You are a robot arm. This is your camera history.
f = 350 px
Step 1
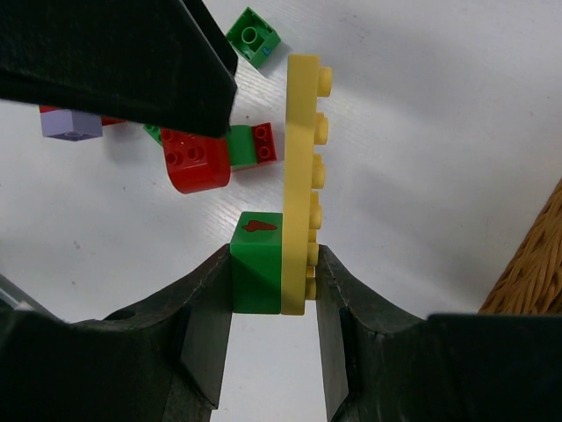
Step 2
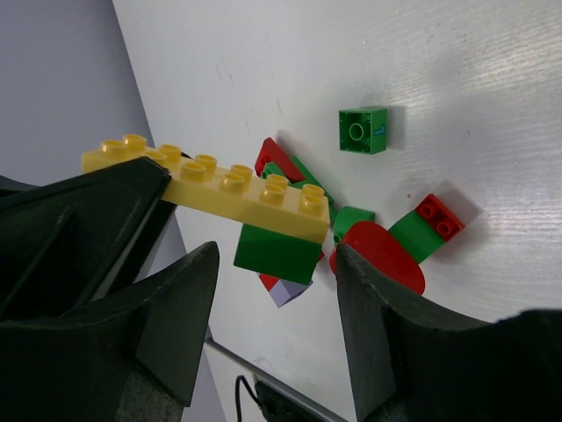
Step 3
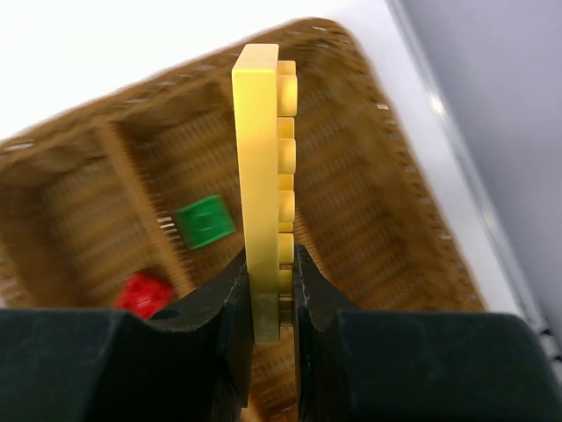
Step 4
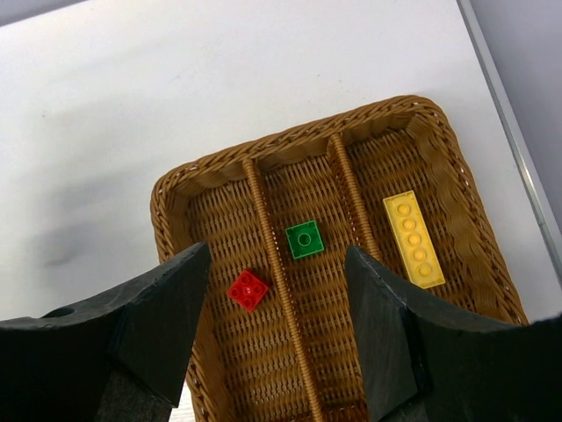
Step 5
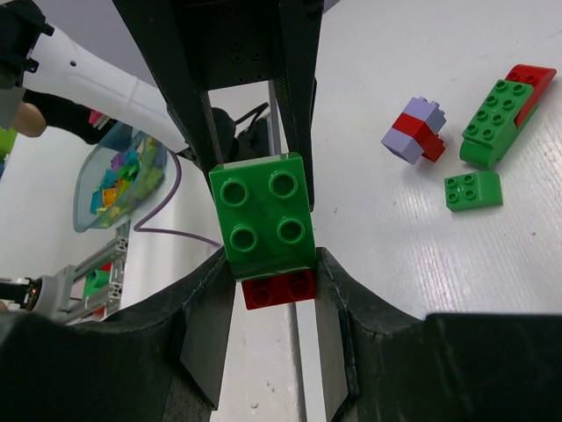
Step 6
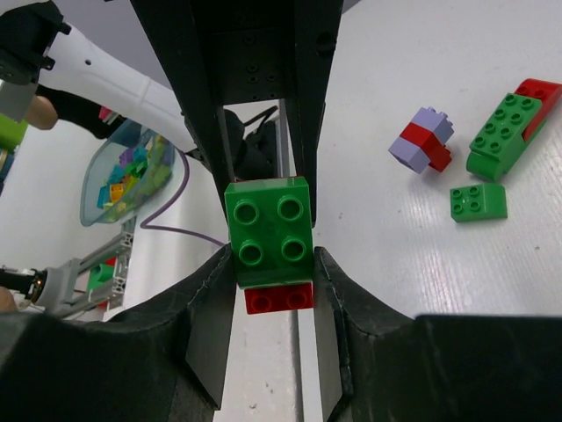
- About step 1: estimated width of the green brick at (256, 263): 0.018 metres
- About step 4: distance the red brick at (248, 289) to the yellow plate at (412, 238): 0.169 metres
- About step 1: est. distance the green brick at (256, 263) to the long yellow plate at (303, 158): 0.043 metres
